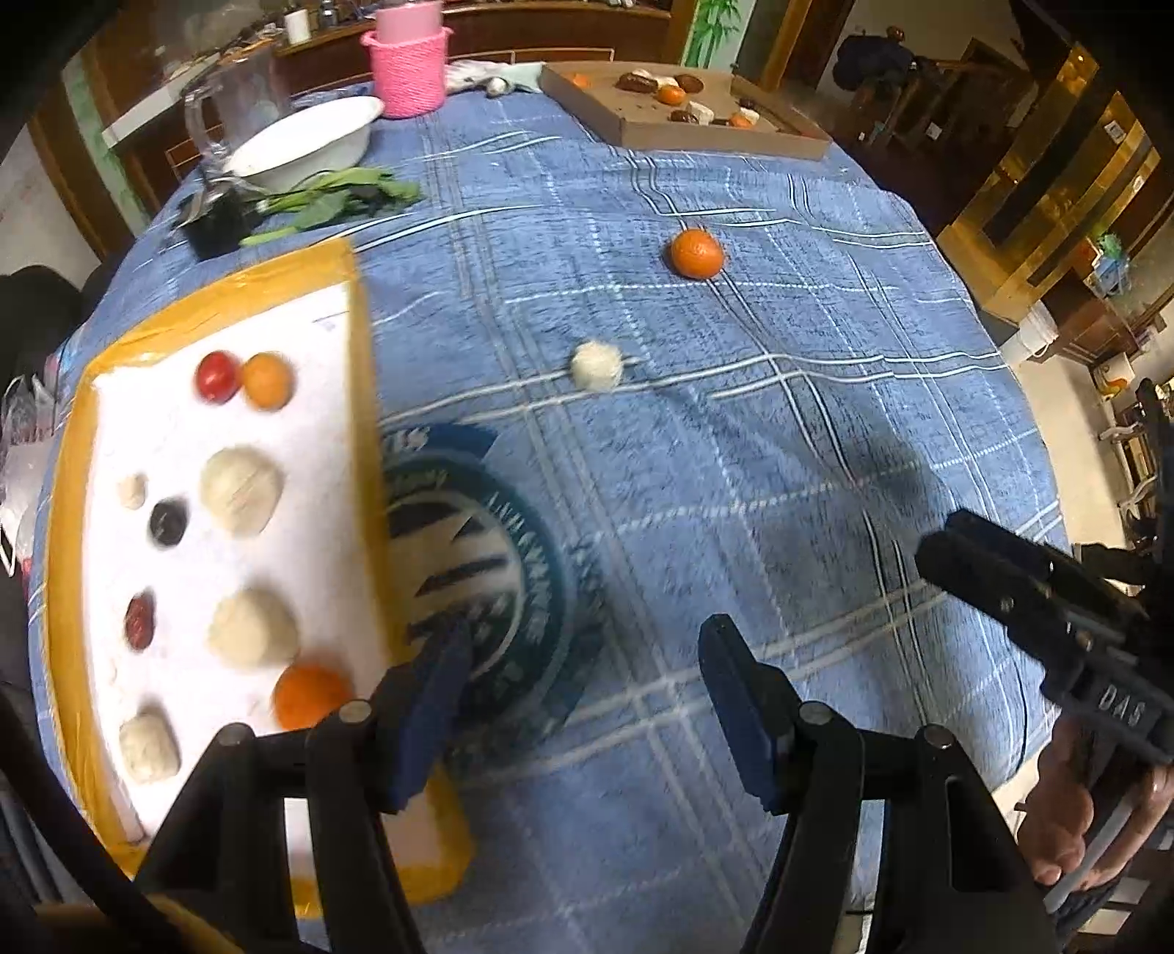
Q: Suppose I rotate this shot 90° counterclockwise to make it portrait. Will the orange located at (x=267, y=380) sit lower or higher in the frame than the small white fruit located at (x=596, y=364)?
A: lower
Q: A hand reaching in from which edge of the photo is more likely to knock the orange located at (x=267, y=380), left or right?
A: left
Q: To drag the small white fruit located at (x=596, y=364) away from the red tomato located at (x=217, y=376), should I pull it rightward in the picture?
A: yes
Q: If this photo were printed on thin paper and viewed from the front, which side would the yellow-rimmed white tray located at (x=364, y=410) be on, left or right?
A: left
